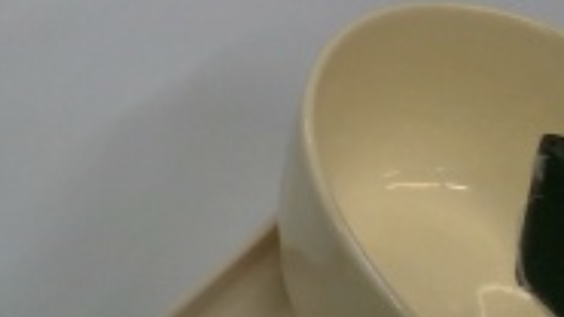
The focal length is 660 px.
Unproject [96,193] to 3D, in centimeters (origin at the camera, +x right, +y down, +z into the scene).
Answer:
(-5.4, 1.0, 18.8)

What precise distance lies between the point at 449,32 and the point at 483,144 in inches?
1.48

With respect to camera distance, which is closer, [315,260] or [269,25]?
[315,260]

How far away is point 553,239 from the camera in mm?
92

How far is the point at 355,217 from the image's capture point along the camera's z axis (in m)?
0.21

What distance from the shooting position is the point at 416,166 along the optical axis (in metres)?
0.22

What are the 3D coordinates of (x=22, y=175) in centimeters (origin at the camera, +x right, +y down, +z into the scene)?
(-7.4, 0.5, 18.1)

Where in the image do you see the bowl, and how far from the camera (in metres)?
[477,257], 0.223 metres

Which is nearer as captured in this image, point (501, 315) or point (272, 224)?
point (272, 224)

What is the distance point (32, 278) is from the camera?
0.17 m

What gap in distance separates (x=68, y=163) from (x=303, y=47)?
0.11 m

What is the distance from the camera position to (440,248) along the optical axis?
0.719 ft

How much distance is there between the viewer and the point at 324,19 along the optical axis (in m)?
0.28

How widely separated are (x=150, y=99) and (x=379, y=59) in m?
0.07

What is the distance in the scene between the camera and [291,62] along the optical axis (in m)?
0.25

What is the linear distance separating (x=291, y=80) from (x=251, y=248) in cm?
8.7

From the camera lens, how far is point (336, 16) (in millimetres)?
282

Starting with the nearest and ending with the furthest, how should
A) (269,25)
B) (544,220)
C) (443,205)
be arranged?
(544,220)
(443,205)
(269,25)
